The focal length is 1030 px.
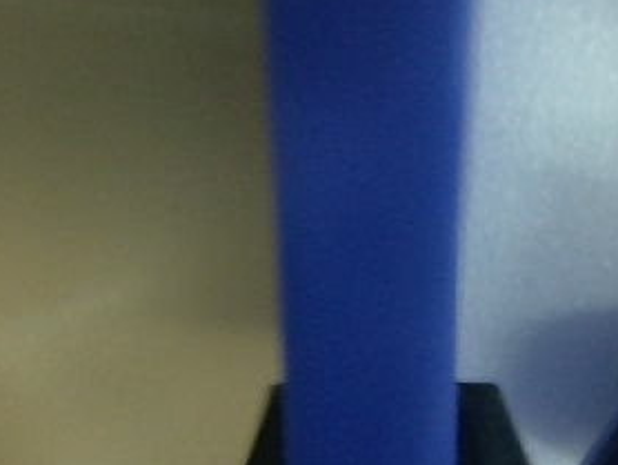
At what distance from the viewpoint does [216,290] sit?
248mm

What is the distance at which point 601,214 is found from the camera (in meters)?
0.196

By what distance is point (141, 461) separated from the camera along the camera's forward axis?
0.290m

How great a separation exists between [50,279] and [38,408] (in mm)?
46

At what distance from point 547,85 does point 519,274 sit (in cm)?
4.2

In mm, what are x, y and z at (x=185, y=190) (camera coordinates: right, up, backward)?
(-28, 10, -232)

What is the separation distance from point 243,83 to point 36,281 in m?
0.080

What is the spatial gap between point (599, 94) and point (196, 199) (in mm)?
94

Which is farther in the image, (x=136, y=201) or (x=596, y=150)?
(x=136, y=201)

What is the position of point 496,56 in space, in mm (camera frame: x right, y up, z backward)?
(33, 31, -181)

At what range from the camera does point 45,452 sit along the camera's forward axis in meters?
0.293

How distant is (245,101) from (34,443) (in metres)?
0.130

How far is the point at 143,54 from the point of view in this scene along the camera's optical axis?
8.38 inches

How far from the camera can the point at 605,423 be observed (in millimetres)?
227

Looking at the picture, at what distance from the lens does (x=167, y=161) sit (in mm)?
228

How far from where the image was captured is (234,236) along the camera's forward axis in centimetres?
23.8

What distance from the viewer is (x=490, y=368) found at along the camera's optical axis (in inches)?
8.75

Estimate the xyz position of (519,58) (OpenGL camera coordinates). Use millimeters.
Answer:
(37, 31, -180)

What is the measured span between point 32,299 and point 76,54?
73 mm
